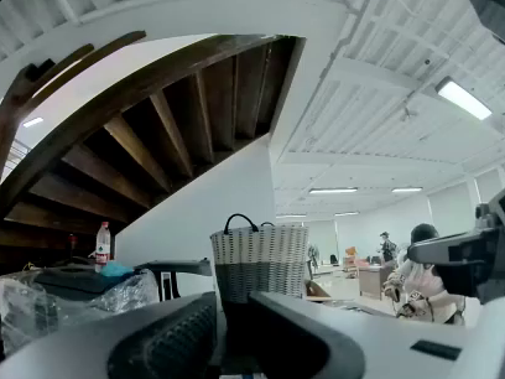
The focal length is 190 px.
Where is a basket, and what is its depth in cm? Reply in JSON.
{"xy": [263, 257], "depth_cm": 66.2}
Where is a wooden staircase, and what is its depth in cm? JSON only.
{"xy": [186, 112], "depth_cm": 122.8}
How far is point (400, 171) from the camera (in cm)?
326.5
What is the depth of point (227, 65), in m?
1.017
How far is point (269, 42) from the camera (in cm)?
97.1
